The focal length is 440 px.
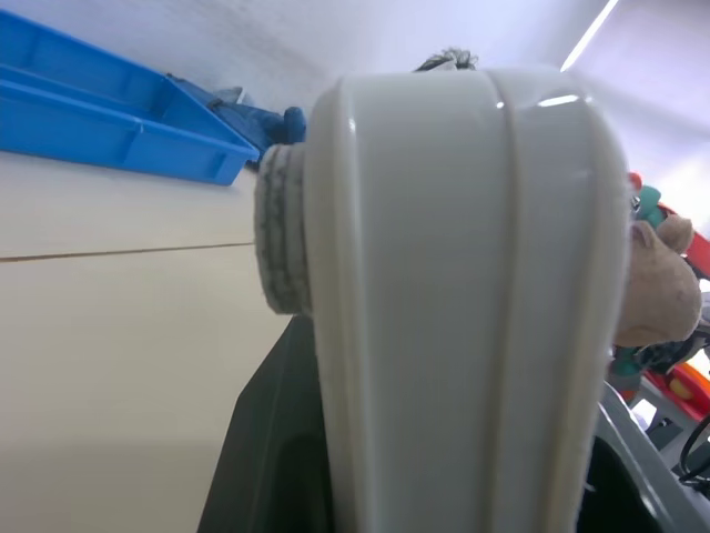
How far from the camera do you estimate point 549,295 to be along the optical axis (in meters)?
0.06

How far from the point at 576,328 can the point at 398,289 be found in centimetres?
2.6

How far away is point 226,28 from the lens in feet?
2.49

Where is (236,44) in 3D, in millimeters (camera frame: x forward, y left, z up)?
(792, 216, 409)

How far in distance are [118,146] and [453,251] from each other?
440 millimetres

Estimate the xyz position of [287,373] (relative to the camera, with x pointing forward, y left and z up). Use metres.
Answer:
(0.067, 0.010, -0.016)

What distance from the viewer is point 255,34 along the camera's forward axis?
31.64 inches

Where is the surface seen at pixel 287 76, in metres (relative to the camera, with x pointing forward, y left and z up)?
(0.912, 0.141, 0.403)

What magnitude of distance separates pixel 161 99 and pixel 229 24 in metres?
0.22

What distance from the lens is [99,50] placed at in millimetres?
560

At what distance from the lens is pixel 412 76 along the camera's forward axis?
0.07 meters

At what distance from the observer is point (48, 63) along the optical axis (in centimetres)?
50.8

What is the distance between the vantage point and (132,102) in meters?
0.60

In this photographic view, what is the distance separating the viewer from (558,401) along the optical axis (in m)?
0.07

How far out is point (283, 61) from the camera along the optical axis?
880mm
